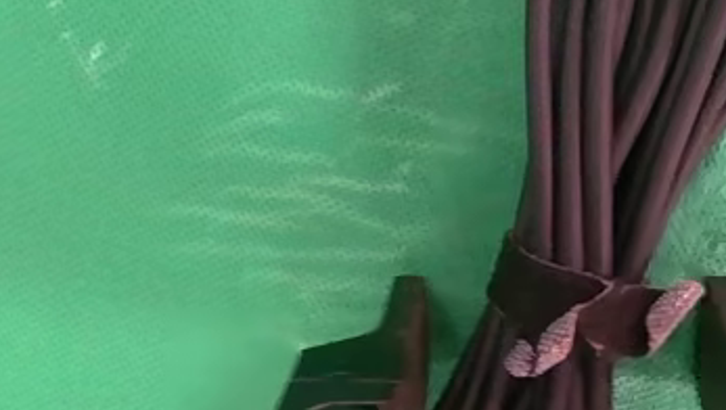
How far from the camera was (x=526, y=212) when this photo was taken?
0.497 ft

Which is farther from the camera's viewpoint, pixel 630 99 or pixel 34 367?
pixel 34 367

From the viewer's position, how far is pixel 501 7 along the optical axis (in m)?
0.165

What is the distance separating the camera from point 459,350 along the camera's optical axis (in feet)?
0.577

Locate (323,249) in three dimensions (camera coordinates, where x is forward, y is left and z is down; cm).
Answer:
(17.8, 0.7, 0.9)

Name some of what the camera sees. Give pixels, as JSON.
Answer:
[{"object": "data cable", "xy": [637, 88]}, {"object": "tie", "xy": [580, 314]}]

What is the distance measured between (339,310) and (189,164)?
0.039m

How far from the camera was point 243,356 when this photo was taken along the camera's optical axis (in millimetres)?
185

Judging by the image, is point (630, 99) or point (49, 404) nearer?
point (630, 99)

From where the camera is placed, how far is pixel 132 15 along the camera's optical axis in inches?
6.93

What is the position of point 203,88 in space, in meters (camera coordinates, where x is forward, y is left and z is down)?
(0.176, 0.028, -0.021)

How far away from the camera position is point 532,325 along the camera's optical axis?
0.477 feet

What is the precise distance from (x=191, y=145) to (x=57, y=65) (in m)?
0.027

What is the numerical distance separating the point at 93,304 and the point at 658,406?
0.114m

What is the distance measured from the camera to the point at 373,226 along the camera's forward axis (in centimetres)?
17.6

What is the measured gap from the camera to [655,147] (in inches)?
5.74
